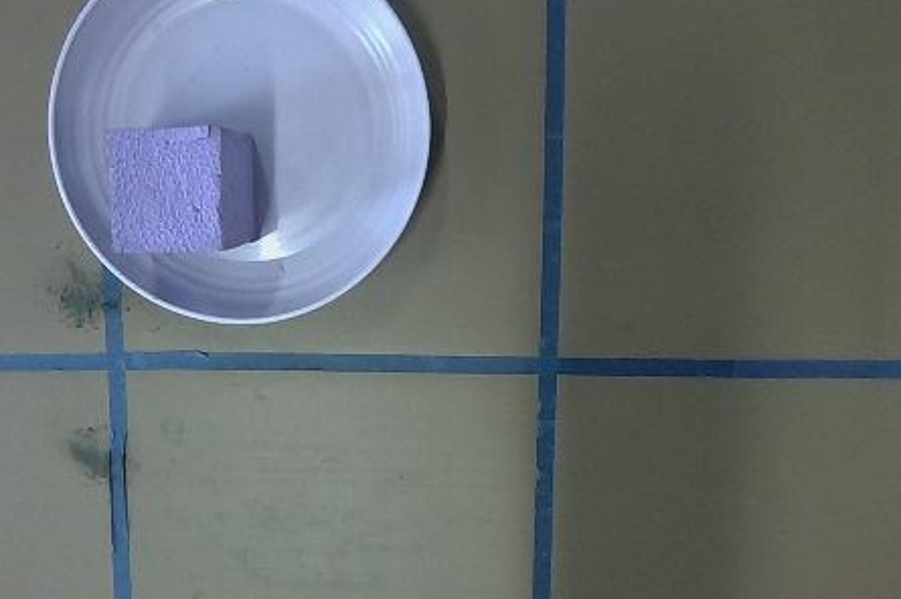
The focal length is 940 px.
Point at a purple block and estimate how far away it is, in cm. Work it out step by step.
Position in the image: (183, 191)
Edge pixels: (107, 192), (253, 186)
Size in pixels = sqrt((253 - 107)**2 + (192 - 186)**2) = 146 px
Actual size ~ 7.3 cm
Distance from the camera = focal length * actual size / size in pixels = 940 * 7.3 / 146 = 47.0 cm
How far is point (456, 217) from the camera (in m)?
0.501
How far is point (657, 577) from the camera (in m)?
0.517
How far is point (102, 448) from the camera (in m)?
0.536
